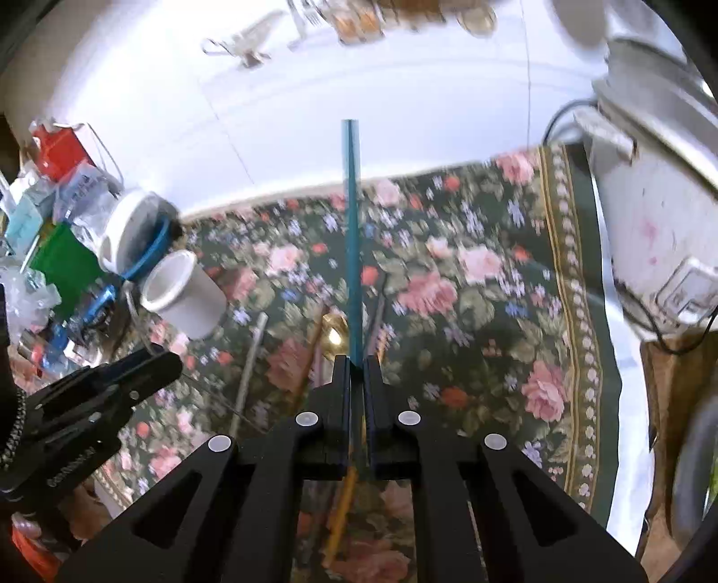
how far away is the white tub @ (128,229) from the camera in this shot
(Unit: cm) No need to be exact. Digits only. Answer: 39
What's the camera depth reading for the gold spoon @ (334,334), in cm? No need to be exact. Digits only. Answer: 27
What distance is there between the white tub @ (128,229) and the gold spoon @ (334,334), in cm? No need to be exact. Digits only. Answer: 46
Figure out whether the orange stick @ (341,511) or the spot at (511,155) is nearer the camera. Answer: orange stick @ (341,511)
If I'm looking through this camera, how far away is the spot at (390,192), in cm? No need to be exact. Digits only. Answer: 38
